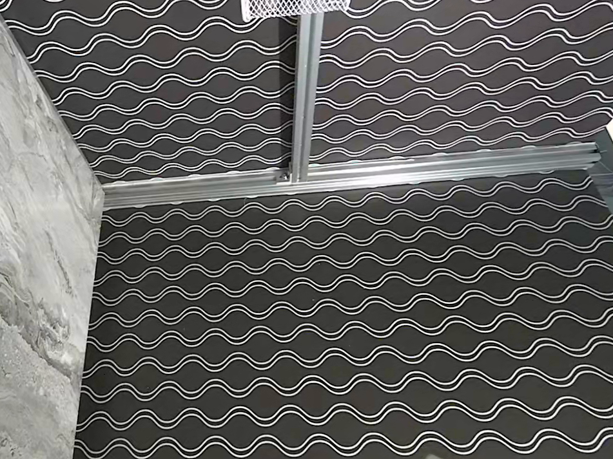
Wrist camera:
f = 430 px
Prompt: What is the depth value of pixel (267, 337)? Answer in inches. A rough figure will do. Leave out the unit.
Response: 29

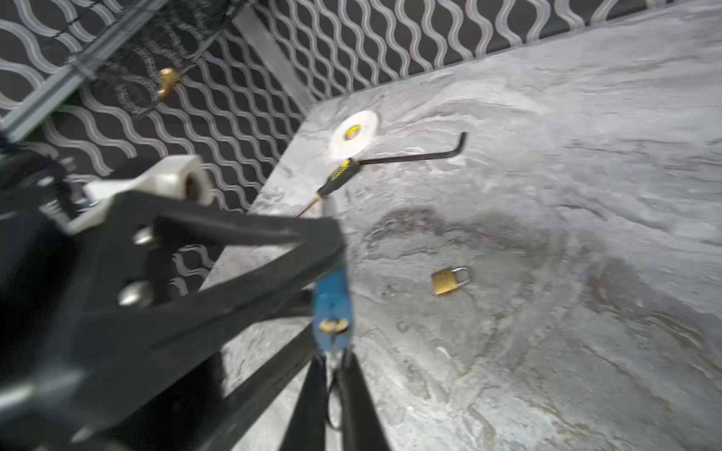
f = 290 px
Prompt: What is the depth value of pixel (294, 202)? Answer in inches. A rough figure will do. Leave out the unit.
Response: 23

